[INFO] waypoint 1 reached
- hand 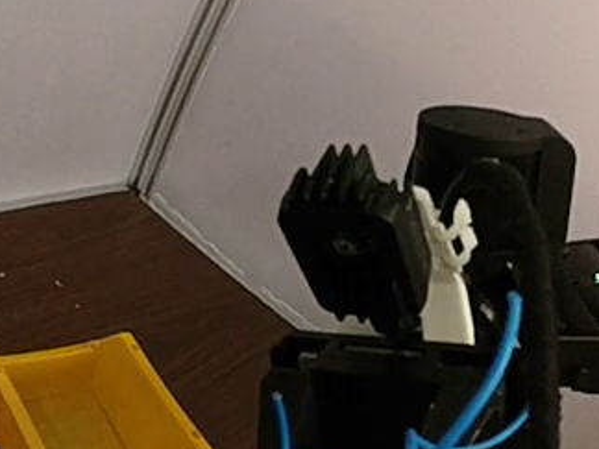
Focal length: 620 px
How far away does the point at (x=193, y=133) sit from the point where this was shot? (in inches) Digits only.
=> 33.1
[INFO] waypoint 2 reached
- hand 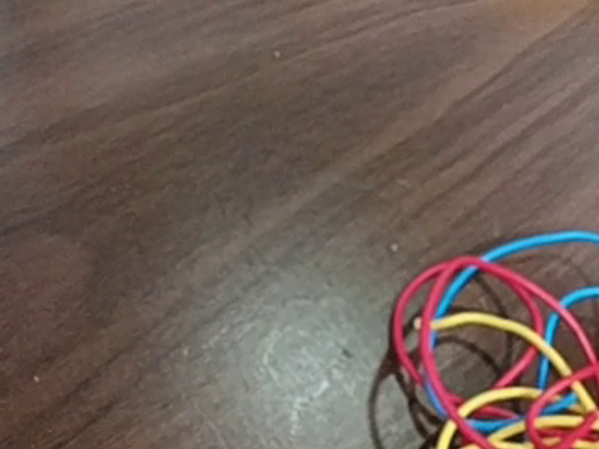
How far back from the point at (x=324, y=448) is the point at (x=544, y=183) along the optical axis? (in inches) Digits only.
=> 1.3
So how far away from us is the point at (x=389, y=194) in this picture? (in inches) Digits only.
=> 5.9
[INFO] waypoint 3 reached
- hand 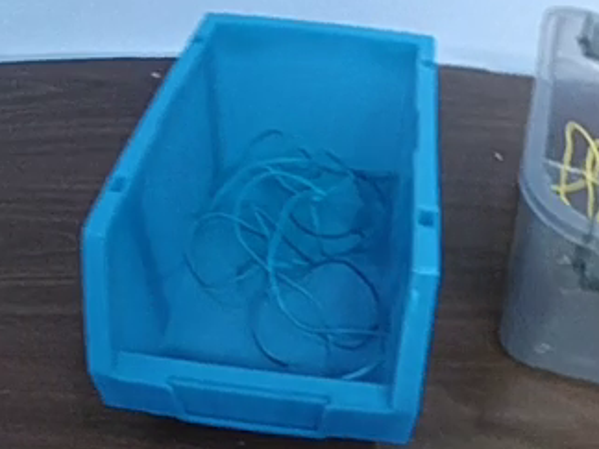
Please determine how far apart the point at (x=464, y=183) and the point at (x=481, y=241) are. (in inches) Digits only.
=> 2.4
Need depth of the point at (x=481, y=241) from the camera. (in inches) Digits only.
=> 16.3
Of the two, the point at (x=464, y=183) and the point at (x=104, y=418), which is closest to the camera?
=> point at (x=104, y=418)
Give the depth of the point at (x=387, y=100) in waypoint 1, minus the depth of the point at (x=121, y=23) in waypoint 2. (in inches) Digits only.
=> 20.7
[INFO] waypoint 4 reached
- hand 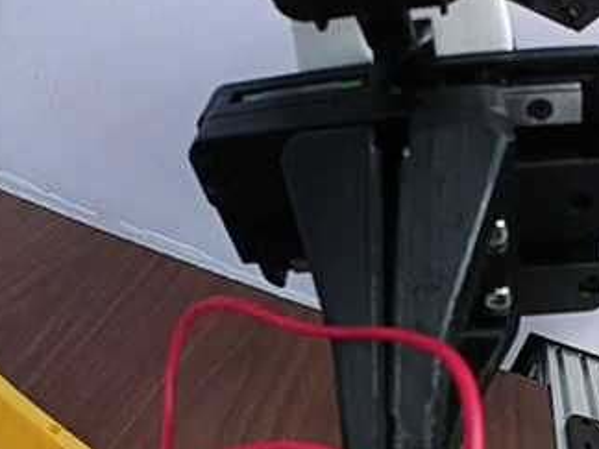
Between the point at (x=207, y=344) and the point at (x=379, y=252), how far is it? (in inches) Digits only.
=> 16.7
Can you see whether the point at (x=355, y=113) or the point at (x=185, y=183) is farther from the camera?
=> point at (x=185, y=183)
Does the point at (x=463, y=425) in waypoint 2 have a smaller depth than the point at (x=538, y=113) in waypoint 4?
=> Yes.
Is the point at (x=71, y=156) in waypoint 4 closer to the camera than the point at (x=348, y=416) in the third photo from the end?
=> No.
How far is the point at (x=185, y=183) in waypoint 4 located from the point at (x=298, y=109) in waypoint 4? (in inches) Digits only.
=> 20.9
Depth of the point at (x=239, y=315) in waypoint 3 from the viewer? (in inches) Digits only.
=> 14.4
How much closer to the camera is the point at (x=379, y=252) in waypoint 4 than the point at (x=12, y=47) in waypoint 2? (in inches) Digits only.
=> 2.0
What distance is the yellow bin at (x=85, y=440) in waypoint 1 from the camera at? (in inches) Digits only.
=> 17.8
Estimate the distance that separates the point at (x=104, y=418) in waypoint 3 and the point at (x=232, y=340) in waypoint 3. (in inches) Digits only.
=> 3.4
